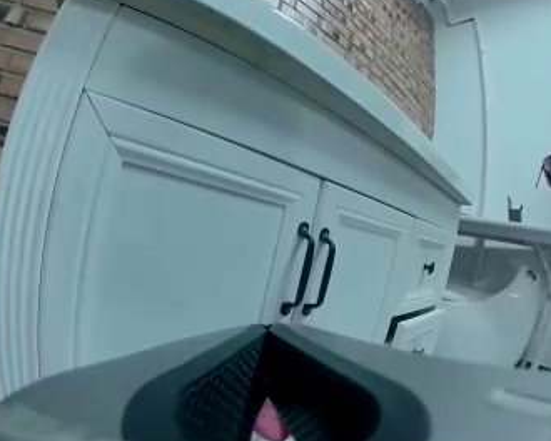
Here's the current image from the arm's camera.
Along the camera's viewing axis, the spot at pixel (x=142, y=166) is 8.0 inches out.
As for the spot at pixel (x=39, y=296) and the spot at pixel (x=478, y=127), the farther away is the spot at pixel (x=478, y=127).
In this photo, of the spot at pixel (x=334, y=363) and the spot at pixel (x=65, y=353), the one closer to the camera is the spot at pixel (x=334, y=363).
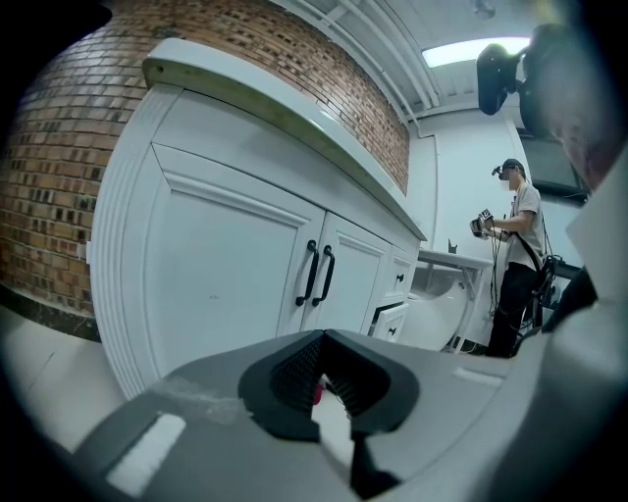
Along the camera's viewing axis, the spot at pixel (x=441, y=306) is 28.9 inches out.
As for the spot at pixel (x=379, y=159) and the spot at pixel (x=317, y=249), the farther away is the spot at pixel (x=379, y=159).
In this photo, of the spot at pixel (x=301, y=326) and the spot at pixel (x=198, y=324), the one closer to the camera is the spot at pixel (x=198, y=324).
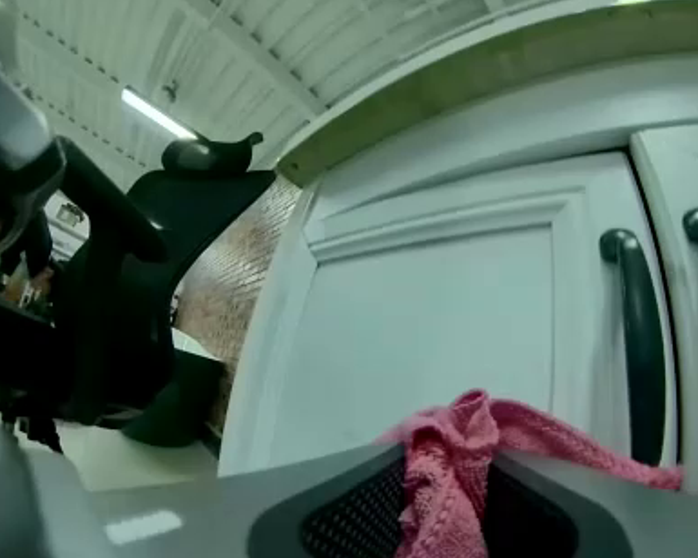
Along the camera's viewing axis, the spot at pixel (x=265, y=259) is 74.3 inches out.
As for the spot at pixel (x=323, y=488) and the spot at pixel (x=519, y=205), the farther away is the spot at pixel (x=519, y=205).
In this photo, of the spot at pixel (x=550, y=156) and the spot at pixel (x=608, y=377), the one closer to the camera is the spot at pixel (x=608, y=377).
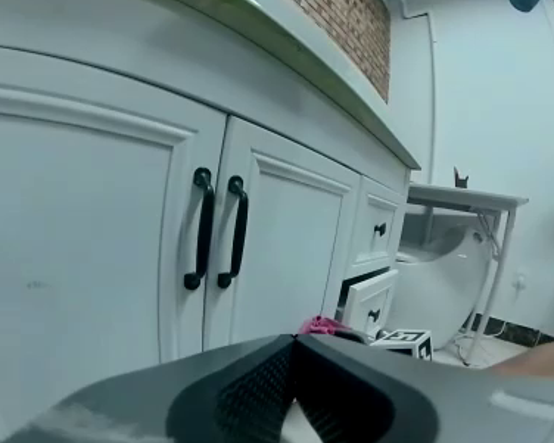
Along the camera's viewing axis, the spot at pixel (x=211, y=180) is 8.6 inches out.
As for the spot at pixel (x=445, y=355) and the spot at pixel (x=149, y=236), the farther away is the spot at pixel (x=445, y=355).
In this photo, of the spot at pixel (x=158, y=87) and the spot at pixel (x=445, y=314), the one closer to the camera is the spot at pixel (x=158, y=87).
